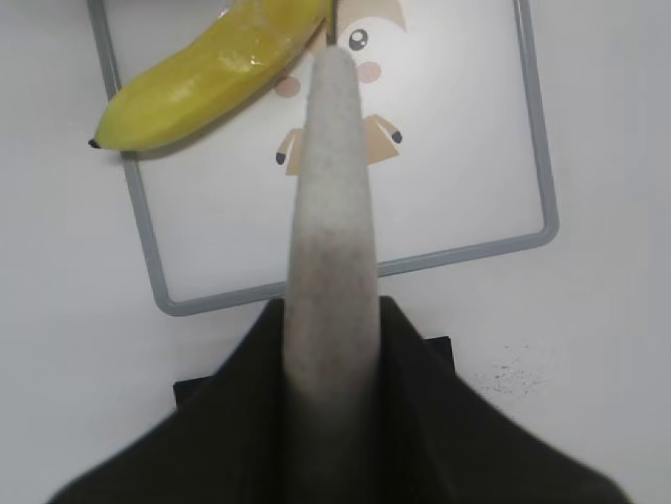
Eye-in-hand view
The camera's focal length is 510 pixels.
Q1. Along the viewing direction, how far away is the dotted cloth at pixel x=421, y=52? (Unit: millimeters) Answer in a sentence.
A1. The camera can't see the dotted cloth from here.

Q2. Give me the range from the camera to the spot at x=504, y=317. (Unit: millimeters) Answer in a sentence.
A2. From the viewpoint of this photo, the spot at x=504, y=317 is 286 mm away.

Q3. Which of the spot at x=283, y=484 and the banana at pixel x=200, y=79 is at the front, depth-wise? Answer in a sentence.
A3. Comparing the spot at x=283, y=484 and the banana at pixel x=200, y=79, the smaller distance from the camera belongs to the spot at x=283, y=484.

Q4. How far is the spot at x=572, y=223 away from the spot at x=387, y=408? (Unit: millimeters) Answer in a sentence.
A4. The Euclidean distance from the spot at x=572, y=223 to the spot at x=387, y=408 measures 225 mm.

